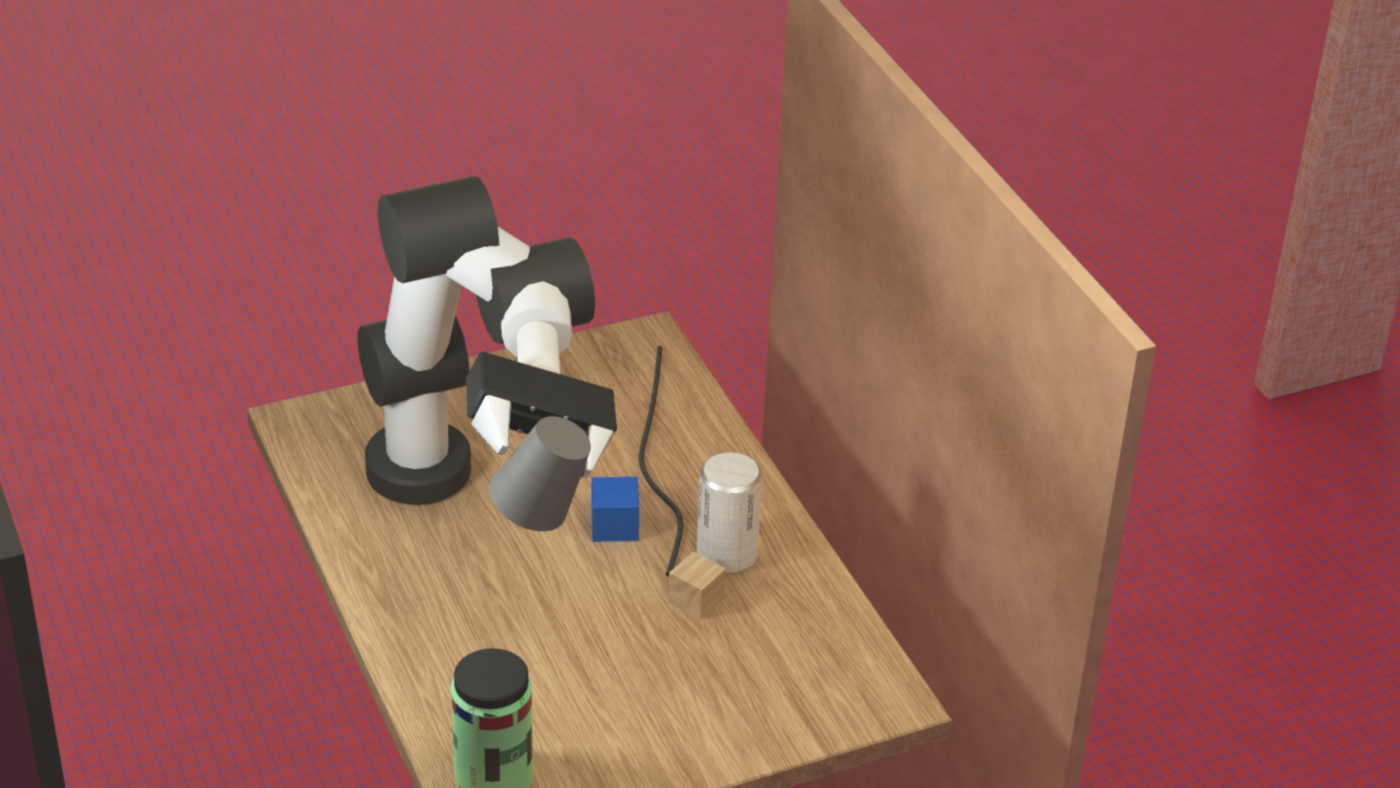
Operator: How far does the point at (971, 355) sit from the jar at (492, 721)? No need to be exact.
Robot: 66 centimetres.
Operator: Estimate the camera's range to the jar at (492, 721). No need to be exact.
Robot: 246 centimetres.
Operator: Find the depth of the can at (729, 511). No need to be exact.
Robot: 275 centimetres.
